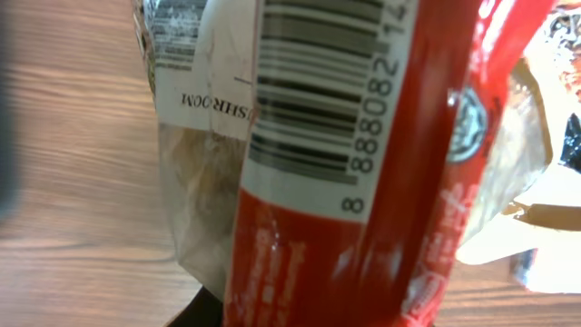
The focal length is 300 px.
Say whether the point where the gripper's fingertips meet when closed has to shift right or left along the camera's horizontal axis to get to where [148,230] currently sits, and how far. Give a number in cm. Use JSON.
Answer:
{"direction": "left", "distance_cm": 14.0}

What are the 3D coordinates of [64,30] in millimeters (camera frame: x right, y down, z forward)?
(-195, -114, 249)

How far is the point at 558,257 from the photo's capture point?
30.8cm

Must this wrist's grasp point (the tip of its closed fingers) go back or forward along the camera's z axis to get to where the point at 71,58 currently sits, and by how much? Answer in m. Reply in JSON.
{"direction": "forward", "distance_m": 0.158}

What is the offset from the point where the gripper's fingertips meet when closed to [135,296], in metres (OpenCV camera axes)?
(-0.161, 0.103, 0.206)

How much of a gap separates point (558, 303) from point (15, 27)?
59.6cm

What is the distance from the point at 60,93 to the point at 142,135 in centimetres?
7.8

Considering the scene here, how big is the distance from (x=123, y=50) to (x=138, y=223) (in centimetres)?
16.0

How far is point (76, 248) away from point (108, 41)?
200 mm

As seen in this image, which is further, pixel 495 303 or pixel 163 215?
pixel 495 303

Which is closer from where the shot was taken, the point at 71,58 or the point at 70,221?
the point at 71,58

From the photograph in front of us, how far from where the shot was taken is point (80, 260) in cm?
29.0

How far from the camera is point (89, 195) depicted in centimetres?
27.8

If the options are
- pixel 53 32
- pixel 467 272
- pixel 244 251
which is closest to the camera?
pixel 244 251

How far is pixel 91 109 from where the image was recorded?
262 millimetres

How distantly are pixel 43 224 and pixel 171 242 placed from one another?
0.402ft

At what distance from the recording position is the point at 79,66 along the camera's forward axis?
0.26 m

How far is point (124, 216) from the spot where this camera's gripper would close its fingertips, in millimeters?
248

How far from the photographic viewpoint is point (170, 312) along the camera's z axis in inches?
12.10

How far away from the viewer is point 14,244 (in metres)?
0.28

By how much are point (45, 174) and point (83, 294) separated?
0.13 m

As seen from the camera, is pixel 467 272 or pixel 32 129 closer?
pixel 32 129

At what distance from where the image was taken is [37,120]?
262 millimetres

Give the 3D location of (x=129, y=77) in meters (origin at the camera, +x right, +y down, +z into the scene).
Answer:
(-0.144, -0.077, 0.258)

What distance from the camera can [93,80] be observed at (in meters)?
0.26

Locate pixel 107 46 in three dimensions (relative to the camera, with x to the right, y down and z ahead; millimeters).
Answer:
(-160, -102, 253)

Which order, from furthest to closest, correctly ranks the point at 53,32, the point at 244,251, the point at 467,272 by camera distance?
the point at 467,272 > the point at 53,32 > the point at 244,251
